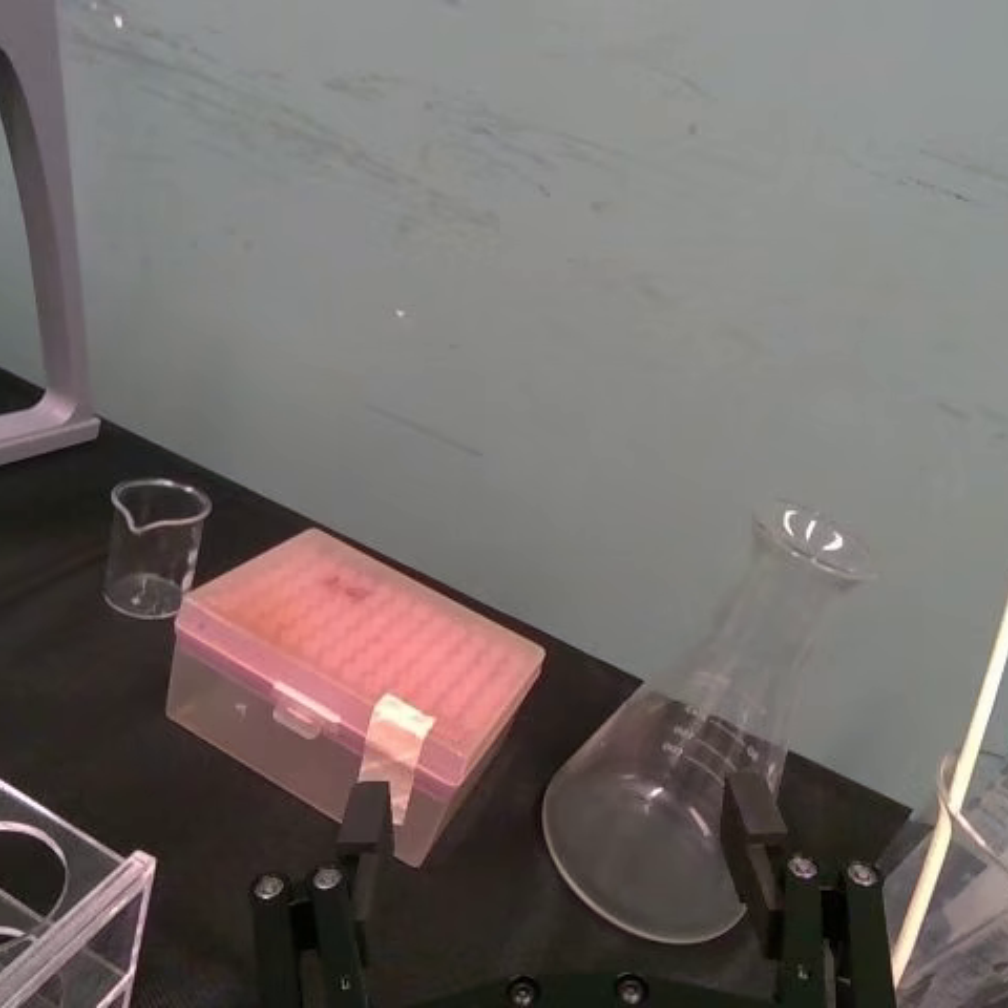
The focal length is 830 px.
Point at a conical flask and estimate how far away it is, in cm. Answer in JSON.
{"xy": [633, 807], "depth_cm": 29.4}
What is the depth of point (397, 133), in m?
0.646
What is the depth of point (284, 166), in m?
0.685
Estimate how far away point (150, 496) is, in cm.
35.5
